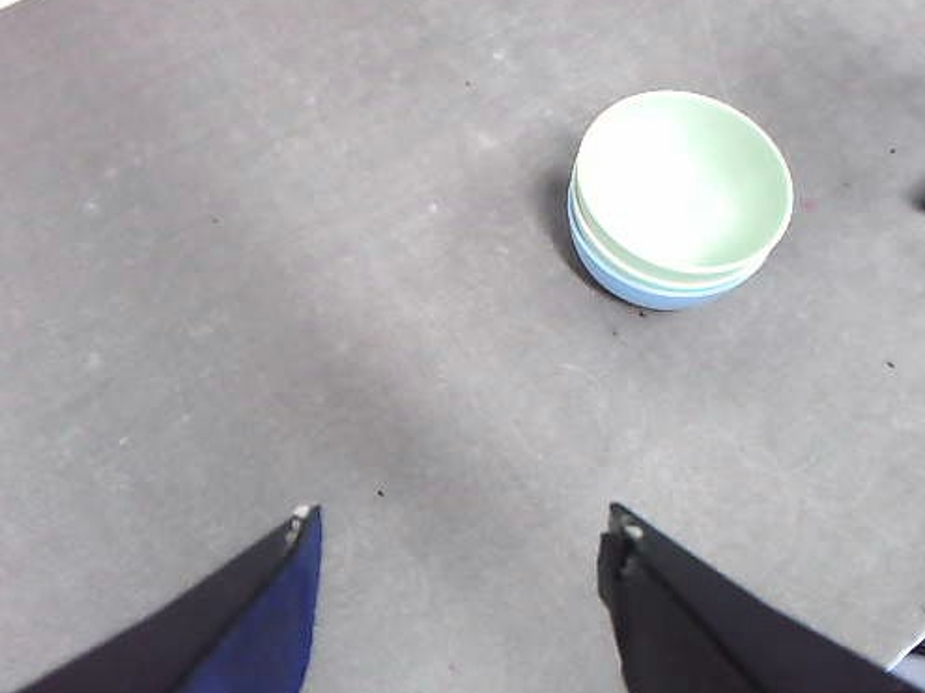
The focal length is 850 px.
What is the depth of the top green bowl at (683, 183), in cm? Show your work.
Real size ≈ 15.0 cm
Edge pixels: (574, 184), (791, 184)
Size in pixels = 791 - 574 = 217 px
Depth = focal length × real size / size in pixels = 850 × 15.0 / 217 = 58.8 cm
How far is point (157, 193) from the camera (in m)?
0.625
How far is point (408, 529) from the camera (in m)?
0.516
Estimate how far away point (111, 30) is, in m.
0.695
